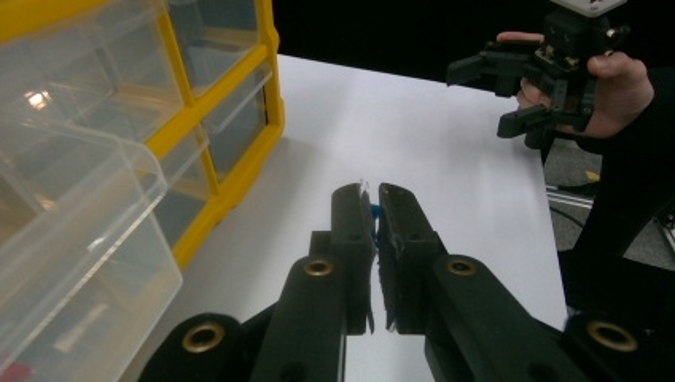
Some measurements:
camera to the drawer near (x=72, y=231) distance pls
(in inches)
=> around 3.3 inches
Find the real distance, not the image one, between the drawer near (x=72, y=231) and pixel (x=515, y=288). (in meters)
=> around 0.316 meters
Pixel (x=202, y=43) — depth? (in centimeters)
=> around 24.8 centimeters
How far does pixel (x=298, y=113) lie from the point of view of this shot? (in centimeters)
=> around 46.3 centimeters
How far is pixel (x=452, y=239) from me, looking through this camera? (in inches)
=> around 13.1 inches
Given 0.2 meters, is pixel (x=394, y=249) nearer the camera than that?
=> yes
